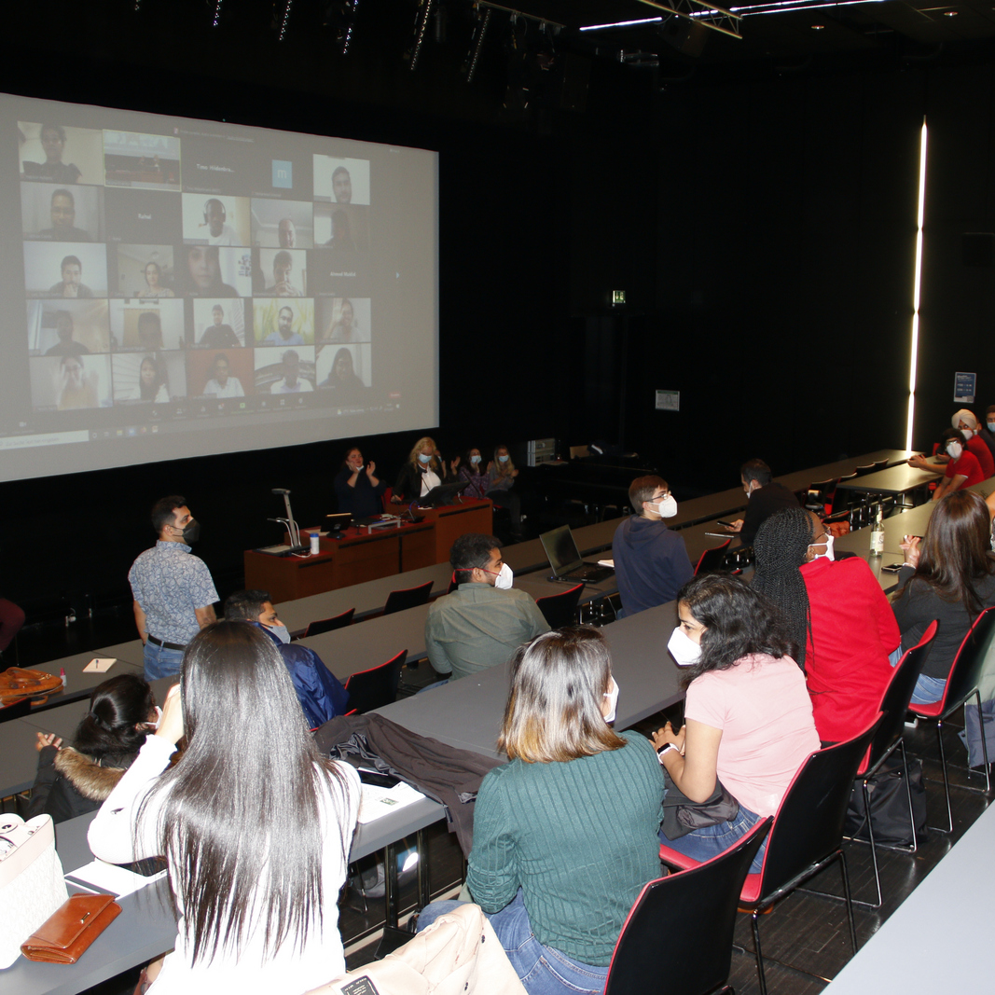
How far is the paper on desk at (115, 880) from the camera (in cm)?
228.3
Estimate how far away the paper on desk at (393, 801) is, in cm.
263.9
